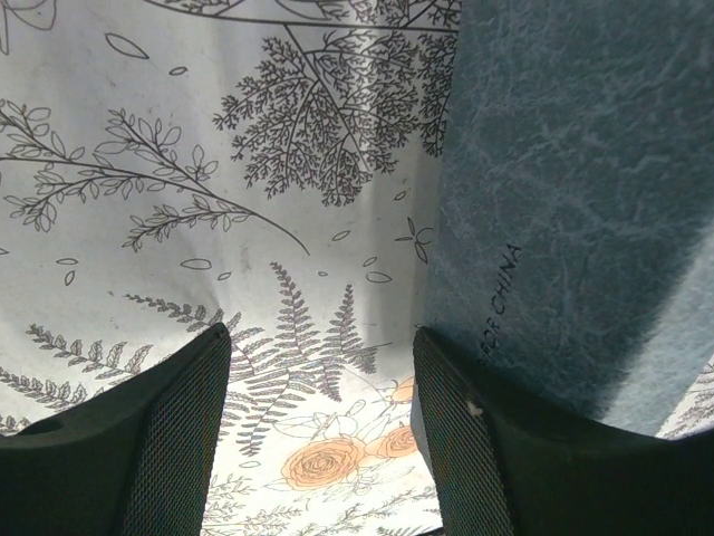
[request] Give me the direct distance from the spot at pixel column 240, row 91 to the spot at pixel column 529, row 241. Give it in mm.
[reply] Estimated: 74 mm.
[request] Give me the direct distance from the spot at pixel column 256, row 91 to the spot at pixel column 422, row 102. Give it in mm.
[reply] Estimated: 45 mm.
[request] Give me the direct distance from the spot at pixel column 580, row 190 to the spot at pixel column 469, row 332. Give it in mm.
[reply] Estimated: 55 mm.
